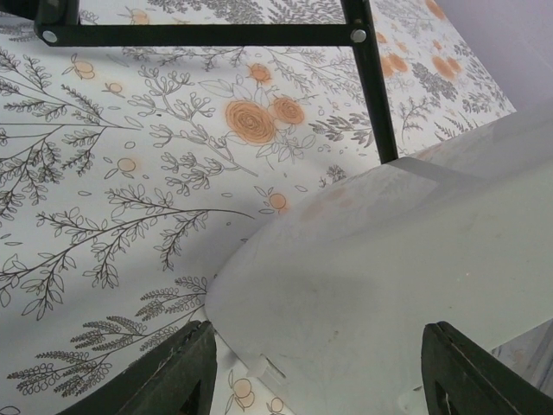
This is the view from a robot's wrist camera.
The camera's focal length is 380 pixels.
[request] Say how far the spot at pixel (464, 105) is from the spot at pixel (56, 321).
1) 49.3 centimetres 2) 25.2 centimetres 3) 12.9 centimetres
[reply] 1
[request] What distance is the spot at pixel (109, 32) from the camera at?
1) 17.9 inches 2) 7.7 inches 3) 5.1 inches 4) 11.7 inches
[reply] 2
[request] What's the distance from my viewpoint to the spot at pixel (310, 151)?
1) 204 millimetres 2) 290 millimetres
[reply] 2
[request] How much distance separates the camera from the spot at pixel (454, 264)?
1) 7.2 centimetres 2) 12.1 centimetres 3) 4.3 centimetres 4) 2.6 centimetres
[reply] 2
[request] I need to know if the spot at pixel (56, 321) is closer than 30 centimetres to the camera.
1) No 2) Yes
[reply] 2
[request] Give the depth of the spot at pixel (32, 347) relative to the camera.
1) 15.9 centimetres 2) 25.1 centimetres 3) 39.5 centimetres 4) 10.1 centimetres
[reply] 1
